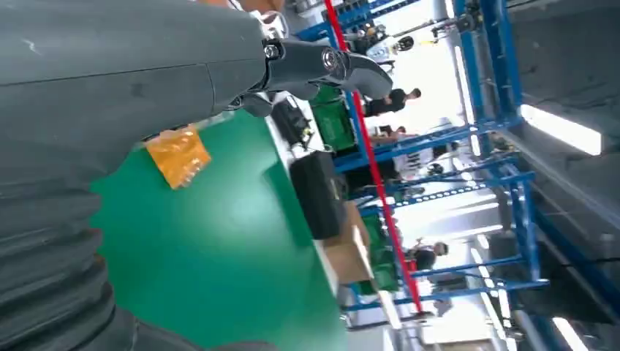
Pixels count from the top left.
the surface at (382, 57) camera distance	3.55 m.
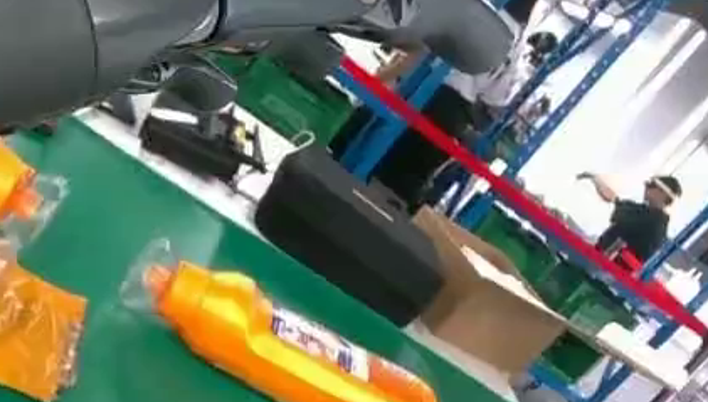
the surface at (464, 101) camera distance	2.65 m.
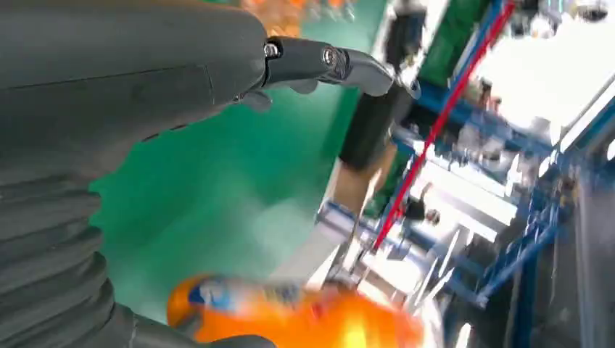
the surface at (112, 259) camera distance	0.39 m.
